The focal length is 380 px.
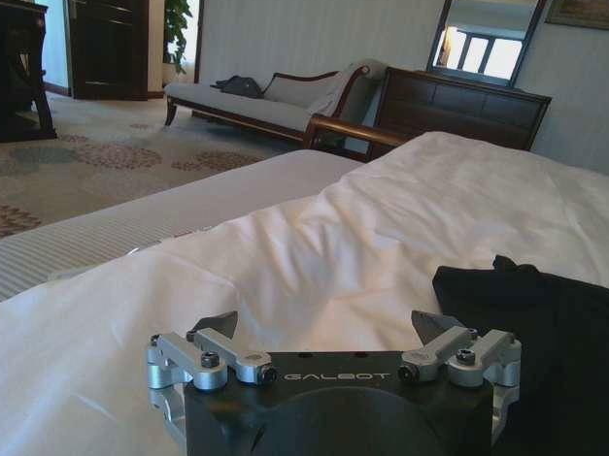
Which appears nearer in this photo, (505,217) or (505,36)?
(505,217)

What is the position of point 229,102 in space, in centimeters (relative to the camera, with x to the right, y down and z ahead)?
(-62.9, -105.8, 323.4)

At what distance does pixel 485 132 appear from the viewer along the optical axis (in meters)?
2.757

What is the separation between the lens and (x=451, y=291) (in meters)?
0.354

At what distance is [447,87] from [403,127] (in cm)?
41.0

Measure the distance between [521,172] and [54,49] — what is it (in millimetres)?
4253

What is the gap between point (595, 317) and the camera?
330 millimetres

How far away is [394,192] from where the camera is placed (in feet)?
1.994

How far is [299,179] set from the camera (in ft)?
3.974

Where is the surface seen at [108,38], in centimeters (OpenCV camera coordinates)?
(-197.3, -191.1, 385.1)

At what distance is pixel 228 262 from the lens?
0.997 ft

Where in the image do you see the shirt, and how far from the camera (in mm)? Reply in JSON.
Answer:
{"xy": [536, 324], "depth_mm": 324}

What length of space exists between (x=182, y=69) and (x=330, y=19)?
2.556 m

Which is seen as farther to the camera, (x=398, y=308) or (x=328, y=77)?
(x=328, y=77)

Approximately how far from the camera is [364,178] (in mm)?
690

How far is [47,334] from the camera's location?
209mm

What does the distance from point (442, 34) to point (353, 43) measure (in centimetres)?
74.2

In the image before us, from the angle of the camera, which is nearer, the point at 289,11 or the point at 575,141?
the point at 575,141
